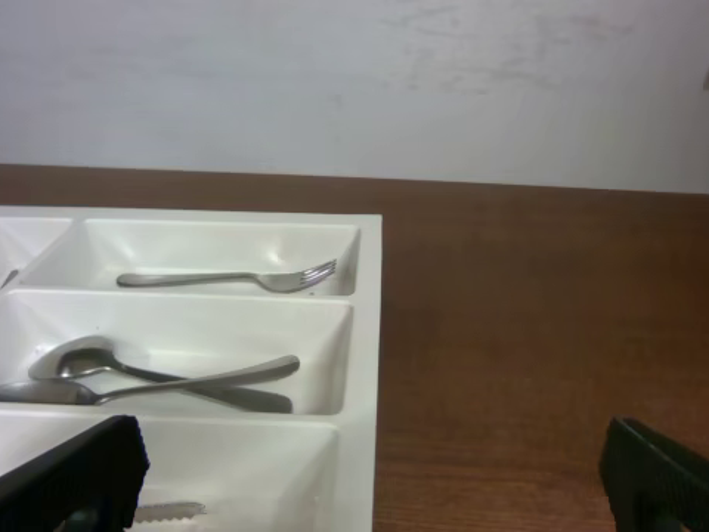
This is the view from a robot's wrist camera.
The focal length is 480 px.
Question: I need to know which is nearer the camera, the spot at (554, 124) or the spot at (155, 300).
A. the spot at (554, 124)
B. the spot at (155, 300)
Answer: B

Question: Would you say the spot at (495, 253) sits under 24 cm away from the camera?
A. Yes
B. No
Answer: B

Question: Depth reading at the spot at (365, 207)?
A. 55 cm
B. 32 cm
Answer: A

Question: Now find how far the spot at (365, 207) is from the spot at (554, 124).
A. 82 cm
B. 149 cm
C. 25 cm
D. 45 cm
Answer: C

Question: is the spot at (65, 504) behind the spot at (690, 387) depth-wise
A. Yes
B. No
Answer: B

